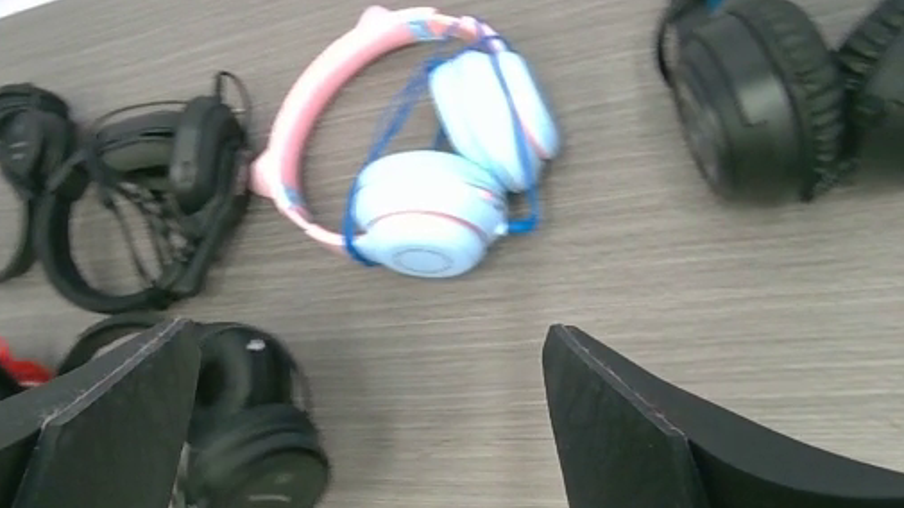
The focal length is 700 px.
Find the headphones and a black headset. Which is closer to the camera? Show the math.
Headphones: pixel (426, 211), depth ~ 38.1 cm
Black headset: pixel (253, 465), depth ~ 31.7 cm
Depths: 31.7 < 38.1
Answer: black headset
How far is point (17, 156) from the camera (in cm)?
57.6
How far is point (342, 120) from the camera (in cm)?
51.9
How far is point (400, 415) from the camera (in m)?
0.426
